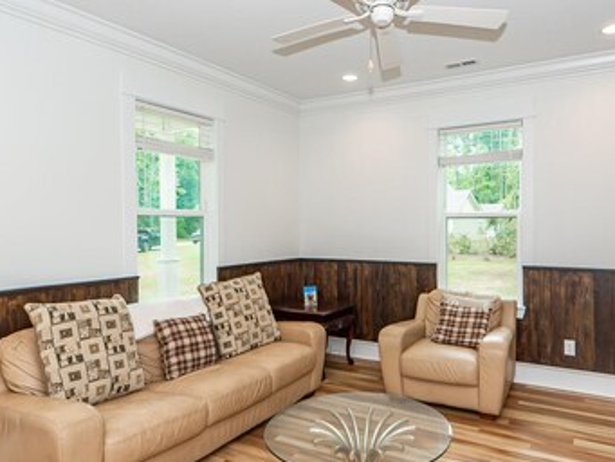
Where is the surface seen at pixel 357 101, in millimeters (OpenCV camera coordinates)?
(549, -1302, 4958)

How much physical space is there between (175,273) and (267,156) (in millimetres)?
1577

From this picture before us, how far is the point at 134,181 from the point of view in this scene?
12.0 feet

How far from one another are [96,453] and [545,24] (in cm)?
369

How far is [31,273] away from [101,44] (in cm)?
160

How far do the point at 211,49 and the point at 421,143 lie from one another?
6.72 ft

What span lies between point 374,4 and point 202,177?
8.23 feet

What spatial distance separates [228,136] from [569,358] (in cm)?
357

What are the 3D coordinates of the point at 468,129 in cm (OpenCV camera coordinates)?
(153, -95, 442)

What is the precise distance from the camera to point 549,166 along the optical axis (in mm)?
3971

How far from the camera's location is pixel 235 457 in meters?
2.87

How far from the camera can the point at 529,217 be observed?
13.3 ft

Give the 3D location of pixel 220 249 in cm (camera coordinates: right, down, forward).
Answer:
(-75, 19, 435)

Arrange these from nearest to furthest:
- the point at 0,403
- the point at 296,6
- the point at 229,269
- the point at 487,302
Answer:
the point at 0,403, the point at 296,6, the point at 487,302, the point at 229,269

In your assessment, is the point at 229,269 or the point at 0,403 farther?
the point at 229,269

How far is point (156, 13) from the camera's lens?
10.8ft

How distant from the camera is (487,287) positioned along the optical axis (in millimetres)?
4310

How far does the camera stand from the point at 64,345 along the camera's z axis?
8.50 feet

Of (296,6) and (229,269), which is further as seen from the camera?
(229,269)

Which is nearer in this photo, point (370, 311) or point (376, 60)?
point (376, 60)

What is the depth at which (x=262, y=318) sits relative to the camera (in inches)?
149

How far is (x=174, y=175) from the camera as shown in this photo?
410 cm

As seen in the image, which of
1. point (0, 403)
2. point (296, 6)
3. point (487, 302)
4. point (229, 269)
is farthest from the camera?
point (229, 269)
